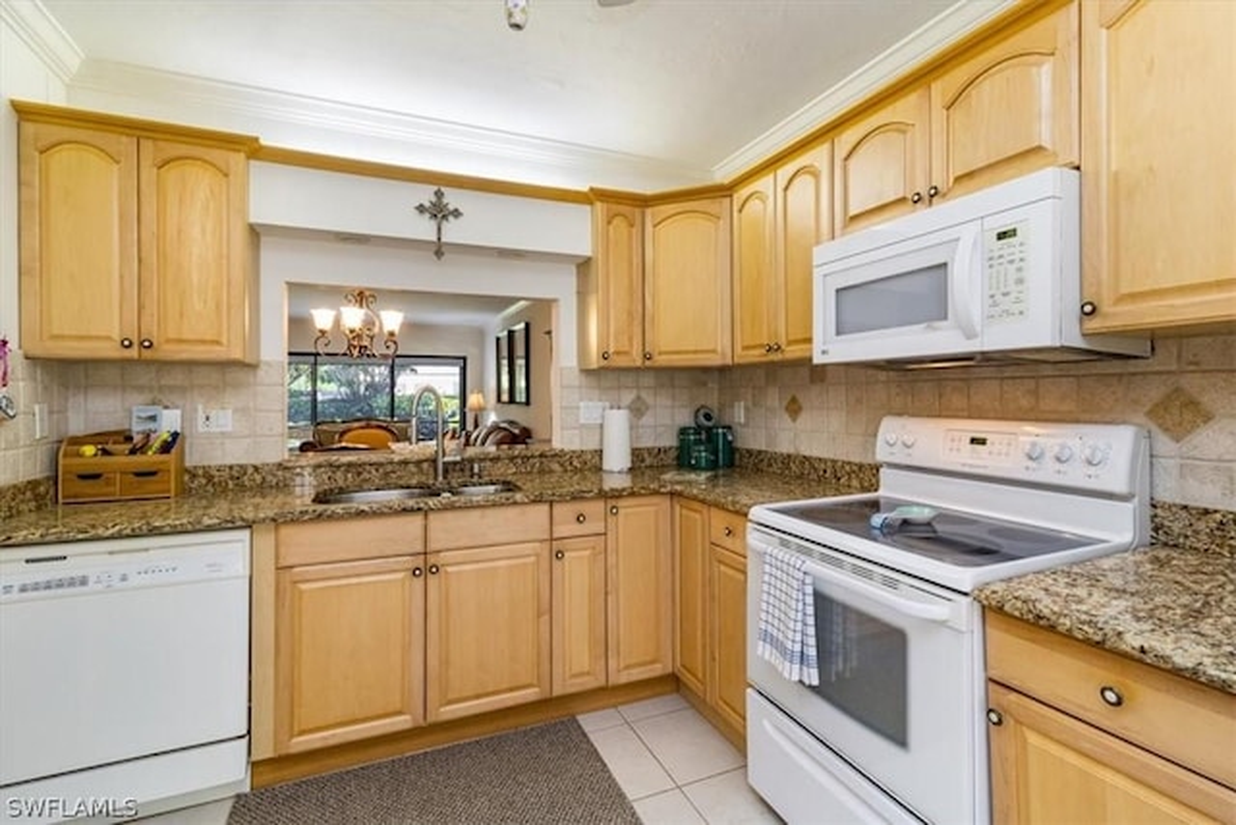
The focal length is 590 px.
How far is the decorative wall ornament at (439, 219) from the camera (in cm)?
242.8
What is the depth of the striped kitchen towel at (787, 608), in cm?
158.3
